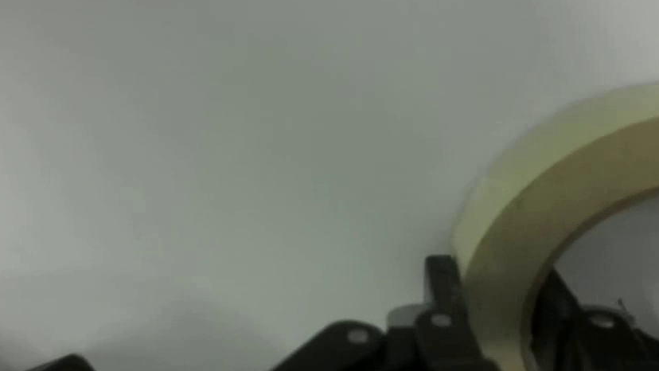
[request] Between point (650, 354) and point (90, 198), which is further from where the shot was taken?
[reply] I'd go with point (90, 198).
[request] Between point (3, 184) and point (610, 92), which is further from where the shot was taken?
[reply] I'd go with point (3, 184).
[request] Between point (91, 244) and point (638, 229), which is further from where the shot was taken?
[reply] I'd go with point (91, 244).
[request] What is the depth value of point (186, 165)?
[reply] About 17.2 cm from the camera.
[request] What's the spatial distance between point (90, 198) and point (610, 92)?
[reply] I'd say 15.0 cm.
